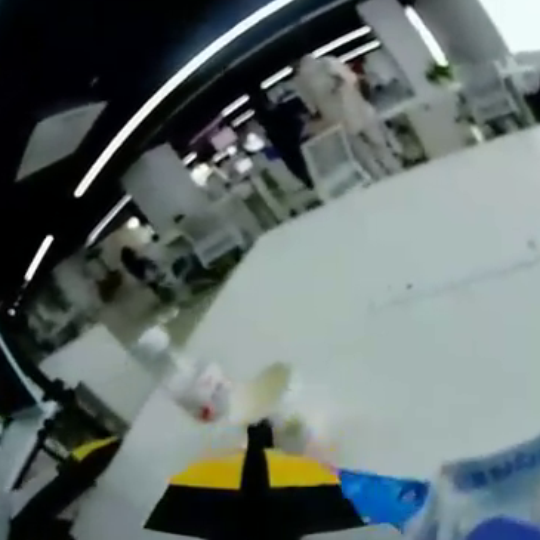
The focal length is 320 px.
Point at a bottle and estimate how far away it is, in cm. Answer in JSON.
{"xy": [197, 383], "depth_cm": 30.7}
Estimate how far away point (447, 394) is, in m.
0.247
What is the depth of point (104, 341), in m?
1.883
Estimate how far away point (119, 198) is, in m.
5.069
